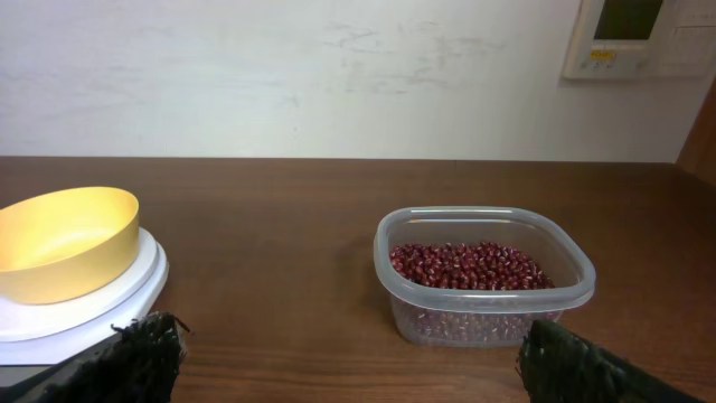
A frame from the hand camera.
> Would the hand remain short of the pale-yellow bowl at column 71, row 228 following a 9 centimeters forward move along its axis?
yep
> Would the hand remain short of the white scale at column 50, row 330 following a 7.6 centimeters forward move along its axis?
yep
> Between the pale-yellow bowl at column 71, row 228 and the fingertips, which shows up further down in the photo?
the fingertips
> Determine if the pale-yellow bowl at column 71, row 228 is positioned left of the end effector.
yep
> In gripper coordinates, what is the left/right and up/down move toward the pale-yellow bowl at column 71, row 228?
27.1 centimeters left, 9.5 centimeters down
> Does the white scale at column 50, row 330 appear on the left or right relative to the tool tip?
left
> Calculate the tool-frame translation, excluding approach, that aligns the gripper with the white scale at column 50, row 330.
22.5 centimeters left, 12.6 centimeters down
